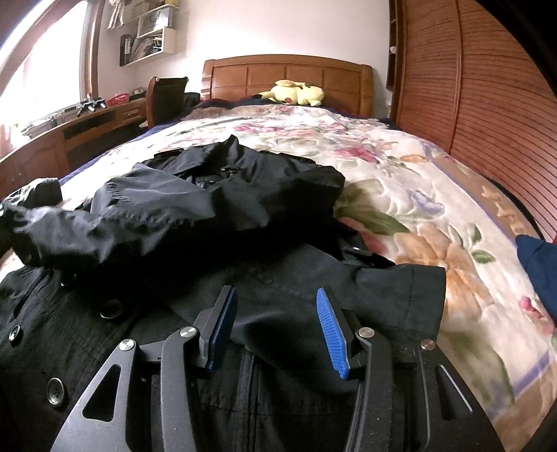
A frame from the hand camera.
direct distance the chair @ [167, 97]–pixel [374, 304]: 155 cm.
the wooden headboard @ [289, 75] z-depth: 135 cm.
direct distance the yellow plush toy @ [296, 92]–pixel [442, 210]: 139 cm.
the yellow plush toy @ [296, 92] depth from viewpoint: 127 cm.
nearest pick (the coat @ [216, 209], the chair @ [167, 97]): The coat.
range to pixel [280, 158]: 37 cm.
closer one (pixel [230, 408], pixel [191, 105]): Pixel [230, 408].
